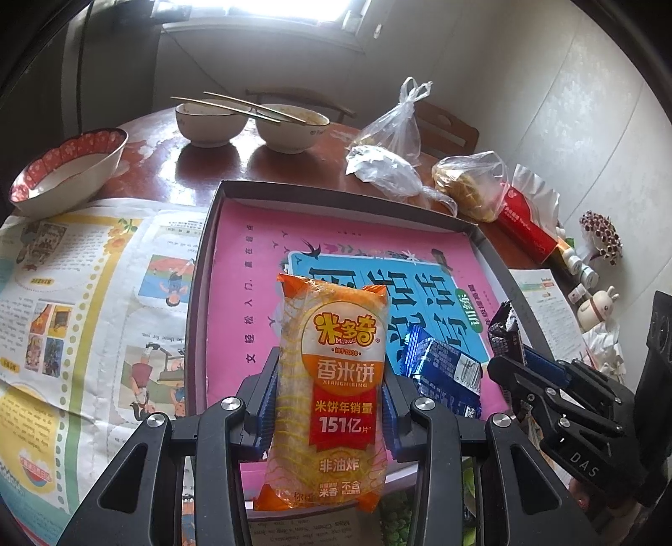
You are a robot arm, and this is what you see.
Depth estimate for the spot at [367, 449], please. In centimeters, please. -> 8.2 cm
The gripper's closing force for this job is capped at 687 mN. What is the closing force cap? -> 687 mN
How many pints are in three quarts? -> Three quarts equal six pints.
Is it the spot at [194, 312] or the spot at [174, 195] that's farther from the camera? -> The spot at [174, 195]
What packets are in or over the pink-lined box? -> An orange cracker pack, a blue packet and a dark packet
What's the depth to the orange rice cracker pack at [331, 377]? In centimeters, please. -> 8.7 cm
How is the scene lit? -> Bright light comes from a window at the back, leaving the room's corners dim.
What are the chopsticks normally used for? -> Picking up food to eat
